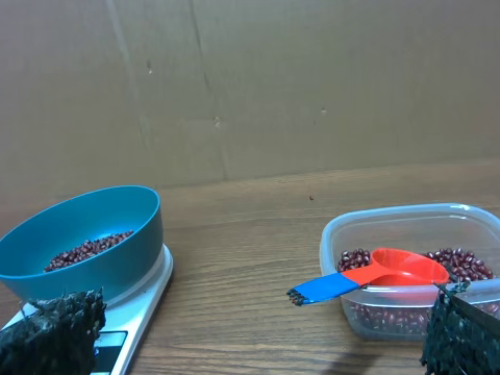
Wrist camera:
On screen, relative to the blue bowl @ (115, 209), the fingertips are lower.
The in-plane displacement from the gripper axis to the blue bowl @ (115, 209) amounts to 19.6 cm to the left and 13.3 cm down.
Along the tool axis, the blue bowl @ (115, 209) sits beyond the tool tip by 30.2 cm.
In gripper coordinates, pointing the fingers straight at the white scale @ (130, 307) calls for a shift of 14.0 cm to the left and 18.2 cm down.
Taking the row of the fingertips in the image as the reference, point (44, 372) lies below it.
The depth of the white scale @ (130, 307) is 34.0 cm.
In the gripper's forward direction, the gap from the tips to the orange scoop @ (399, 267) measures 15.7 cm.
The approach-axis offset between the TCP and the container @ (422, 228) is 22.0 cm.
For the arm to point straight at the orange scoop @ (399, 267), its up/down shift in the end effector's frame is 10.8 cm down.
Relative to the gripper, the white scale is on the left.
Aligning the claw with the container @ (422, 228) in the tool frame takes 15.4 cm to the right and 10.9 cm down.
